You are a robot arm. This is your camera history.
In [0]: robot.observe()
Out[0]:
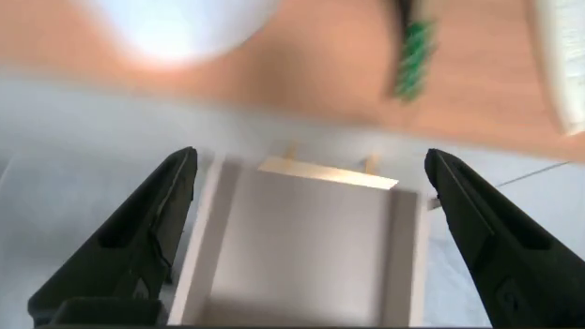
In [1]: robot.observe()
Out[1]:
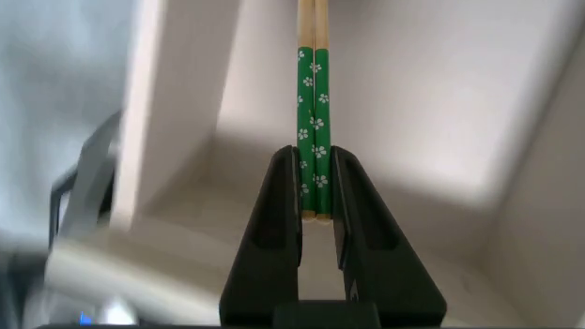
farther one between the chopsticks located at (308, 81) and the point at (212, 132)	The point at (212, 132).
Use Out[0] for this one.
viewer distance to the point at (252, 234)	61 centimeters.
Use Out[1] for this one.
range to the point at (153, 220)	27 centimeters.
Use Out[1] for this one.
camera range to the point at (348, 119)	34 centimeters.
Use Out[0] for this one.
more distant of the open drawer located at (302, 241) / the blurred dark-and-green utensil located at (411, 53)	The open drawer.
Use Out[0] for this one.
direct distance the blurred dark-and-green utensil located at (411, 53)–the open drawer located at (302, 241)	44 centimeters.
